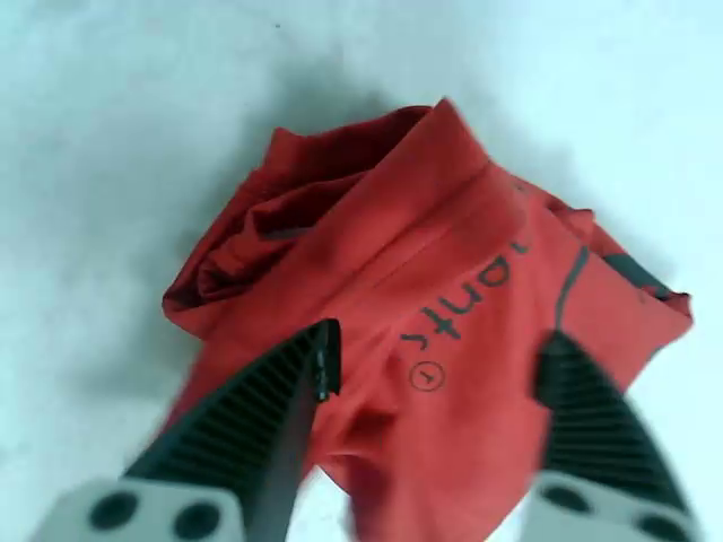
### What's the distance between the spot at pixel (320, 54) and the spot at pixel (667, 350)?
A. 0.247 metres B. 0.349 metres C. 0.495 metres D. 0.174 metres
D

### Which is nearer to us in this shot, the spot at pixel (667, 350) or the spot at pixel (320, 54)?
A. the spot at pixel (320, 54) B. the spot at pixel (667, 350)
A

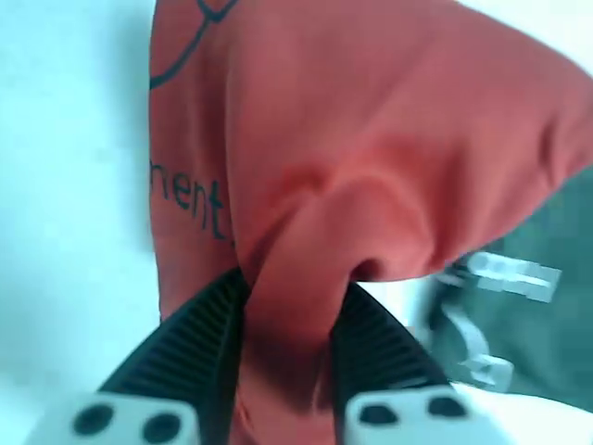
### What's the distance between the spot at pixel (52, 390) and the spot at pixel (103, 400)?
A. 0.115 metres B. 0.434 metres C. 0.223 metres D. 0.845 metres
C

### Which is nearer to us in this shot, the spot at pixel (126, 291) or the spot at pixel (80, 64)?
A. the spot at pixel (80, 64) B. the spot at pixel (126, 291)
A

